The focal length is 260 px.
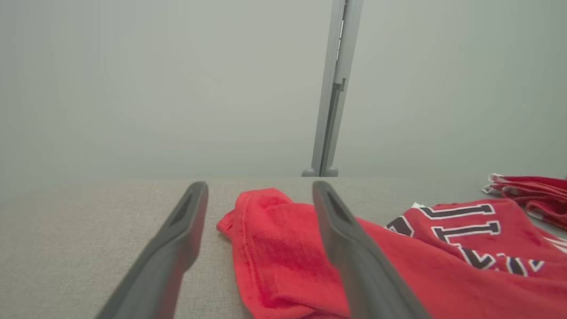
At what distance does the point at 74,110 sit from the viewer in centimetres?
57.7

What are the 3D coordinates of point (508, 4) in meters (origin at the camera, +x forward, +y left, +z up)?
(0.694, -0.593, 0.410)

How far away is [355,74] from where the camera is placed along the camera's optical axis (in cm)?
71.8

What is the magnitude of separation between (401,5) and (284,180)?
0.549 meters

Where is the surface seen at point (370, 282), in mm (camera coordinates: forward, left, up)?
(67, -21, -30)

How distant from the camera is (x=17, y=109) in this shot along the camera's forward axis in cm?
54.3

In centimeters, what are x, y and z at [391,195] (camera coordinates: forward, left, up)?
(42.9, -16.9, -5.6)

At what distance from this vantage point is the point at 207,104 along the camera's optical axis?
650mm

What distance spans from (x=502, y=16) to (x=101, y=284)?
102.0 centimetres

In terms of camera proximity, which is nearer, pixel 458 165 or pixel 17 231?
pixel 17 231

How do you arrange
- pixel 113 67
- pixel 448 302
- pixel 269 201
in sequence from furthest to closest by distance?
pixel 113 67 > pixel 269 201 > pixel 448 302

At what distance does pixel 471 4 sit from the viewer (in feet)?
2.242

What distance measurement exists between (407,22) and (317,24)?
24.0 centimetres

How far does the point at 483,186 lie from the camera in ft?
1.620

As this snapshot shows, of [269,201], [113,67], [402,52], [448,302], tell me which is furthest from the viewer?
[402,52]

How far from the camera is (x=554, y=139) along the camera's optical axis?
0.907m

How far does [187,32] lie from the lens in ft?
1.881

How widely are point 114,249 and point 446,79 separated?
2.859 feet

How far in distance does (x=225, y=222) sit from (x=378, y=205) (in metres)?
0.221

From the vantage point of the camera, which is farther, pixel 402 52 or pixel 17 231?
pixel 402 52

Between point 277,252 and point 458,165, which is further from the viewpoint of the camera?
point 458,165

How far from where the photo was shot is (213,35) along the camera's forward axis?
0.590 metres

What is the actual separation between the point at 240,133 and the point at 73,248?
47.7cm
